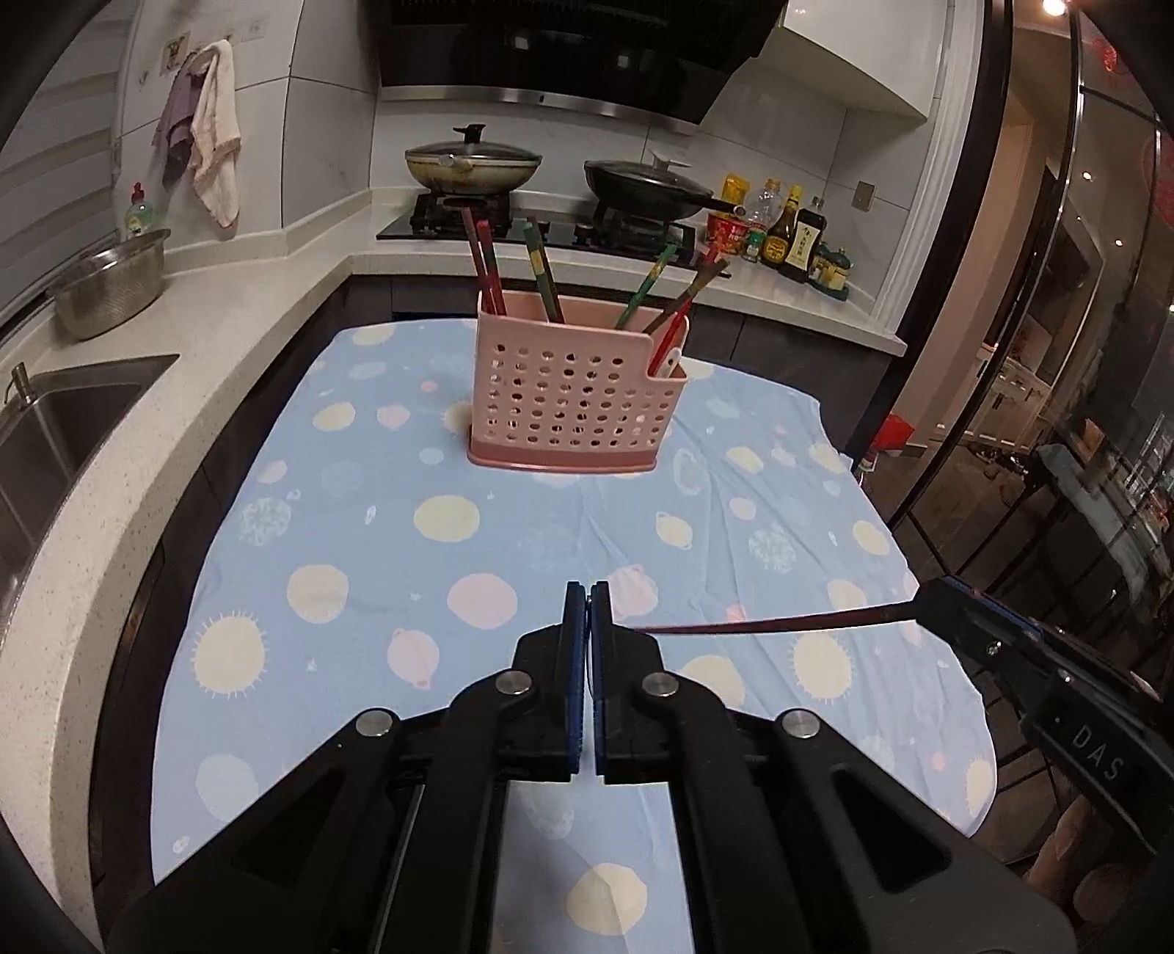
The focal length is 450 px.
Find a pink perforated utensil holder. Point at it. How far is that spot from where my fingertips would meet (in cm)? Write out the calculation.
Where the fingertips would meet: at (587, 593), depth ≈ 13.1 cm
Pink perforated utensil holder: at (564, 398), depth ≈ 37.0 cm
Forward = object depth - fingertip depth = 37.0 - 13.1 = 23.9 cm
Right of the fingertips ≈ -1.9 cm
Down from the fingertips ≈ -9.9 cm
Distance = √(forward² + right² + down²) = √(23.9² + (-1.9)² + (-9.9)²) = 25.9 cm
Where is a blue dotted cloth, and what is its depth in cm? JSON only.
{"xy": [373, 568], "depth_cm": 30.1}
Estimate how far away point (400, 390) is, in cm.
46.2
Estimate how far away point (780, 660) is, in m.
0.307
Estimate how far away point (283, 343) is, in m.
0.459
